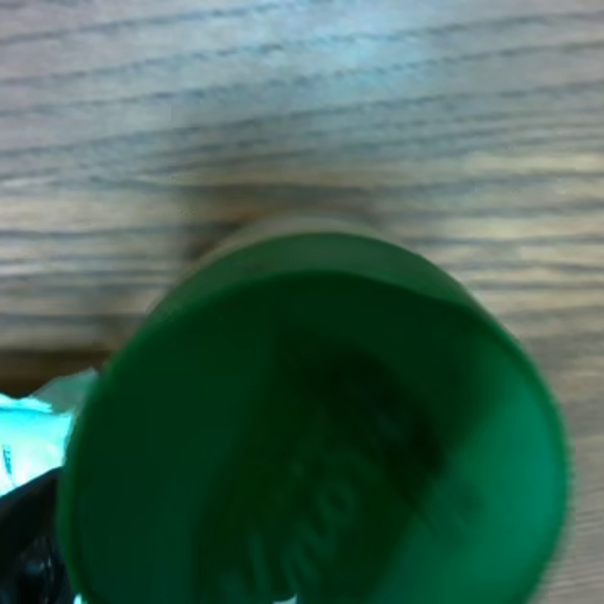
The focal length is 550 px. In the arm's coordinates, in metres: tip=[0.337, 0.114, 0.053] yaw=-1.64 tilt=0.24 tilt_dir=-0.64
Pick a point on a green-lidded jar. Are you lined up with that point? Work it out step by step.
Green-lidded jar: at (317, 462)
Where the gripper would land: (329, 375)
Offset right in the picture ≈ -0.008 m
Offset up in the picture ≈ 0.022 m (measured parallel to the ground, though from here the point appears below the landing spot)
Picture right, in the arm's axes = (cos(yaw), sin(yaw)) = (cos(-1.64), sin(-1.64)) = (-0.069, -0.998)
Picture up, in the arm's axes = (-sin(yaw), cos(yaw)) = (0.998, -0.069)
Move = offset right × picture right + offset up × picture up = -0.008 × (-0.069, -0.998) + 0.022 × (0.998, -0.069) = (0.023, 0.006) m
Target = tip + move = (0.337, 0.114) + (0.023, 0.006) = (0.360, 0.120) m
Distance to move = √(0.023² + 0.006²) = 0.024 m
Lined up (within 0.02 m)? 0.024 ≥ 0.02, so no
